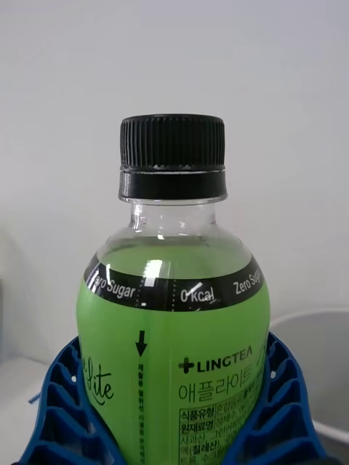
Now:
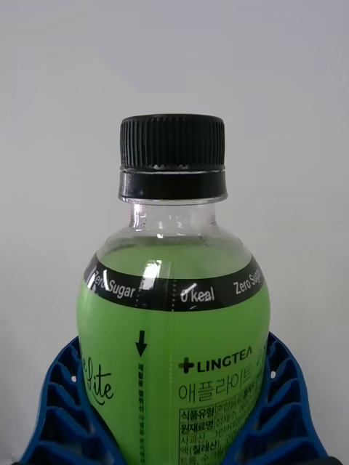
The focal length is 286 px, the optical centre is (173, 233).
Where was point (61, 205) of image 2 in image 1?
[87, 171]
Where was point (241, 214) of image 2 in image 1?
hidden
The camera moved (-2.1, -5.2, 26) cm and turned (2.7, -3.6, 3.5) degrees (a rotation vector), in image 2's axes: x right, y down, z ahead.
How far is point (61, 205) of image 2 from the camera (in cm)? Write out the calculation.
Match in image 1: (87, 171)
Lens distortion: small
With the camera's turn undone = (87, 171) rotated by (-2.7, 3.6, -3.5) degrees = (104, 191)
Shift in x = 104 - 61 = 43 px
Pixels from centre = 104 - 173 = -69 px
Depth = (focal length × move right - pixels from centre × move ahead) / shift = (286 × (-2.1) - (-69) × 26) / 43 = (-600.6 - (-1794)) / 43 = 1193.4 / 43 = 27.8 cm
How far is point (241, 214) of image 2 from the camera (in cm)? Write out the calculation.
Match in image 1: hidden, so can't triangulate
Depth by eye ≈ 24.1 cm
